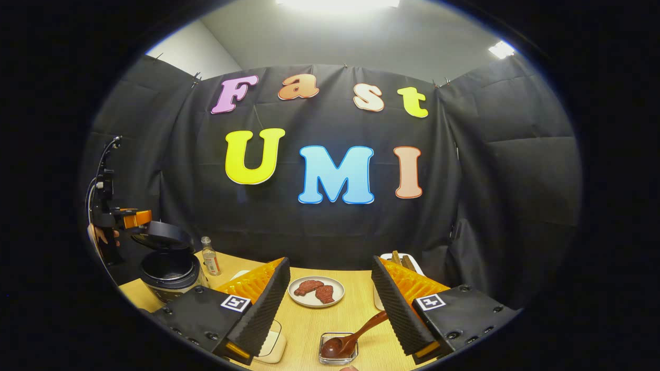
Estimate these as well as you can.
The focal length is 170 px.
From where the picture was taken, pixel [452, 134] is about 82 centimetres away.
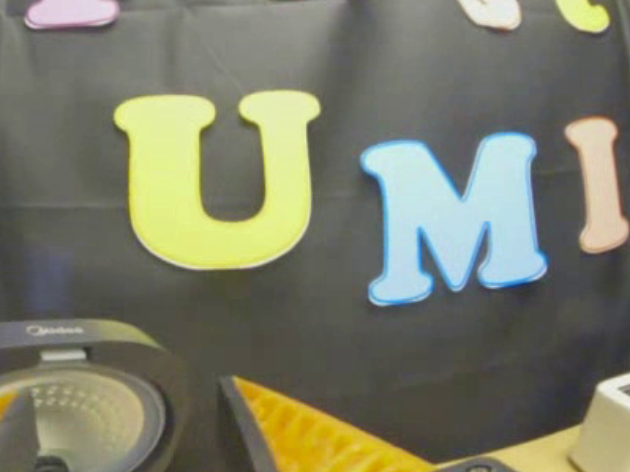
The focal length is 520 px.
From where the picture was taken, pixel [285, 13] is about 88 centimetres away.
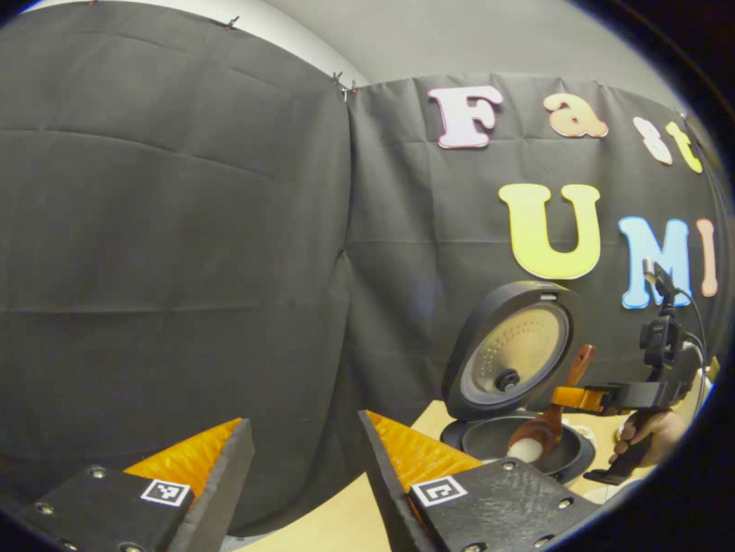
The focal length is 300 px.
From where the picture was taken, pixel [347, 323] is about 100 centimetres away.
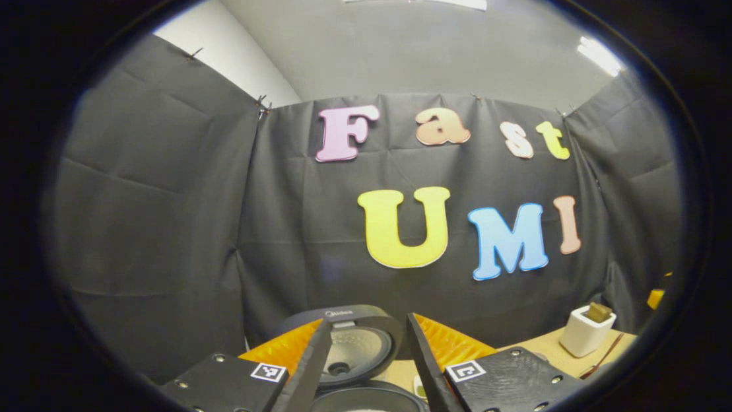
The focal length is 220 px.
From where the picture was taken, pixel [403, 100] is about 99 centimetres away.
